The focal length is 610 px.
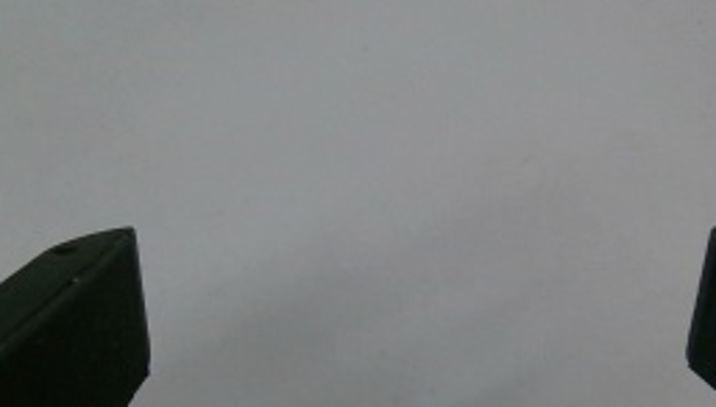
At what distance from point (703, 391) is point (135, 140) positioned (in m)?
0.195

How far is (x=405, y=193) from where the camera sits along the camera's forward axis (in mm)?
199

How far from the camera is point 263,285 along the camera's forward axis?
180 millimetres

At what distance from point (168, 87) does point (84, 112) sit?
3.0 centimetres

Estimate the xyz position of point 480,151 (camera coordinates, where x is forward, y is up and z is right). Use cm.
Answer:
(20.9, 1.8, 4.2)

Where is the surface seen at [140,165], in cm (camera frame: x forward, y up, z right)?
(20.5, 1.2, -7.2)

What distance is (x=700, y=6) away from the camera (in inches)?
9.94

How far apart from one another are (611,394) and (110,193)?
165mm

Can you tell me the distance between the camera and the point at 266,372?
0.166m

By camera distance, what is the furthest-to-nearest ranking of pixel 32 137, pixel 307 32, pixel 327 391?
pixel 307 32 → pixel 32 137 → pixel 327 391

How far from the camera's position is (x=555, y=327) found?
6.82 inches

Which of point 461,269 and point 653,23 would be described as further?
point 653,23

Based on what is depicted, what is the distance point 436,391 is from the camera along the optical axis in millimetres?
163

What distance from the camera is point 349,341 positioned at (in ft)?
0.560

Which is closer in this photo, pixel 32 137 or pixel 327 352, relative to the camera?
pixel 327 352

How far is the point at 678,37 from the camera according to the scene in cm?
24.2

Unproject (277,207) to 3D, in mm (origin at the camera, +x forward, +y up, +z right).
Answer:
(196, -2, -26)

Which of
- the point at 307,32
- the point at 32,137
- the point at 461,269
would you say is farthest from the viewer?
the point at 307,32

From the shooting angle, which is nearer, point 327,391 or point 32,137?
point 327,391

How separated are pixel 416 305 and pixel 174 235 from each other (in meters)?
0.078

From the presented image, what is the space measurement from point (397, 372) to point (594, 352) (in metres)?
0.058

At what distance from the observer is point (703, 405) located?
16.0 centimetres
